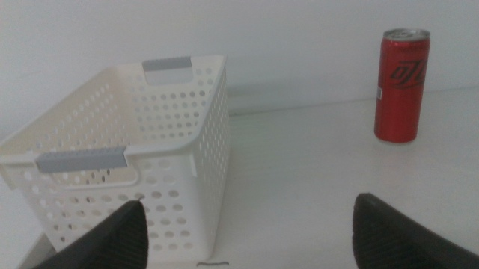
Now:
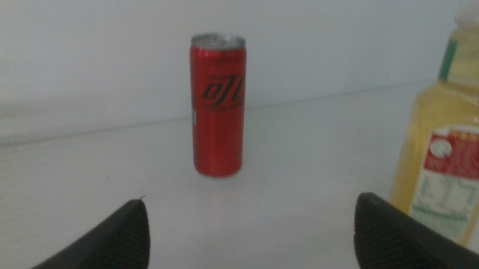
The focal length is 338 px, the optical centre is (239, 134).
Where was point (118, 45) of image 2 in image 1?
[313, 42]
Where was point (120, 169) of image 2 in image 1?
[315, 134]
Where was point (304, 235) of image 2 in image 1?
[476, 189]
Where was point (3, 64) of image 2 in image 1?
[237, 61]
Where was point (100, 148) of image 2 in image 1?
[297, 120]
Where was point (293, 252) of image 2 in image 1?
[465, 198]
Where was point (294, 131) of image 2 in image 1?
[467, 111]
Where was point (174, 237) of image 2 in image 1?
[364, 179]
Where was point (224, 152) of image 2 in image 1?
[404, 122]
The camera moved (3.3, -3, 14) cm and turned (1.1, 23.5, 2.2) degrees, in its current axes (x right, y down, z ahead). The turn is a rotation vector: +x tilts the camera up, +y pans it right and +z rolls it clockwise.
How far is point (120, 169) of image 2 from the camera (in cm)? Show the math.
In image 1: (315, 134)
Lens distortion: small
With the camera's turn undone = (315, 134) rotated by (-1.1, -23.5, -2.2) degrees = (174, 140)
Disparity in x = 174 - 120 = 54 px
Pixels from centre = 174 - 239 = -65 px
Depth = (focal length × move right - pixels from centre × move ahead) / disparity = (338 × 3.3 - (-65) × 14) / 54 = (1115.4 - (-910)) / 54 = 2025.4 / 54 = 37.5 cm
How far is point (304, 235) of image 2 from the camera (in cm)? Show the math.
In image 1: (476, 189)
Lens distortion: small
With the camera's turn undone = (476, 189) rotated by (-1.1, -23.5, -2.2) degrees = (310, 181)
Disparity in y = 181 - 235 = -54 px
Pixels from centre = 181 - 134 = 47 px
Depth = (focal length × move down - pixels from centre × move ahead) / disparity = (338 × (-3) - 47 × 14) / (-54) = (-1014 - 658) / (-54) = -1672 / (-54) = 31.0 cm
